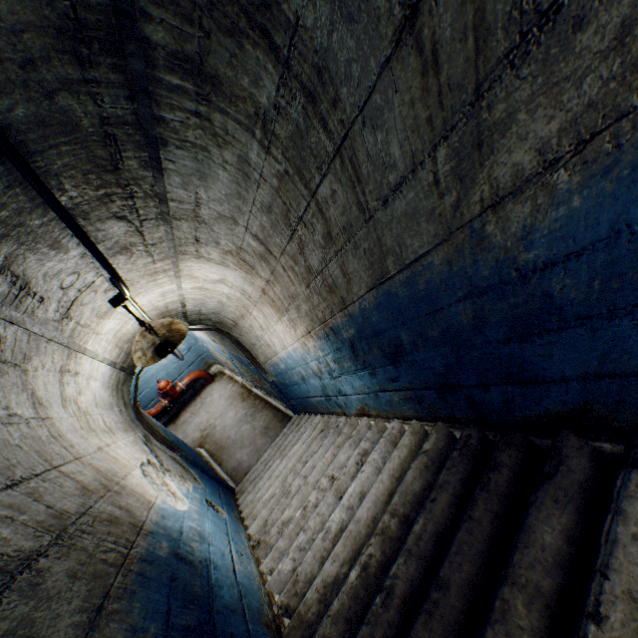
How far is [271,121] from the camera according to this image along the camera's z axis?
1.24m

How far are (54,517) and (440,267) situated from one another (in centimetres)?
190

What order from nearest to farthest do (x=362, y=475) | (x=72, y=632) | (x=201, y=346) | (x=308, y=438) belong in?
(x=72, y=632) → (x=362, y=475) → (x=308, y=438) → (x=201, y=346)

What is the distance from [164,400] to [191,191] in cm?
693

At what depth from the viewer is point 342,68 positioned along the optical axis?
994 mm

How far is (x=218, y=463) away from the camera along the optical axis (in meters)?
6.20

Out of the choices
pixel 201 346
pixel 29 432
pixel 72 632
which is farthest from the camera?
pixel 201 346

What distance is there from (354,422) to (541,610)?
2.59 metres

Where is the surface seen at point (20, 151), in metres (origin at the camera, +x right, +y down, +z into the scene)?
(-0.95, -0.53, 1.01)

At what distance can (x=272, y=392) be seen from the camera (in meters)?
6.28

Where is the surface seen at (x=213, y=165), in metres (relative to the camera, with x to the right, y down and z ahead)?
(-0.49, -0.71, 1.49)

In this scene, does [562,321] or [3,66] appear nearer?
[3,66]

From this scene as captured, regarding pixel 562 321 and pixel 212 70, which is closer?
pixel 212 70

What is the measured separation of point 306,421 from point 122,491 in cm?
337

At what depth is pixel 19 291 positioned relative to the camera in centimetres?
139

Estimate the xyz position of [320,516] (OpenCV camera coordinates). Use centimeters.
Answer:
(1, 173, 279)

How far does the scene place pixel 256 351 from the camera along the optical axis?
467 centimetres

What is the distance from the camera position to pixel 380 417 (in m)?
3.23

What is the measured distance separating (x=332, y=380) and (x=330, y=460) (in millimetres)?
921

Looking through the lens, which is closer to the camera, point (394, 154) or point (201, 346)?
point (394, 154)

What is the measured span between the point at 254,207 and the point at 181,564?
205 centimetres

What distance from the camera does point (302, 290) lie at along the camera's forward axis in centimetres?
234

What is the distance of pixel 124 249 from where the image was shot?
1857 millimetres
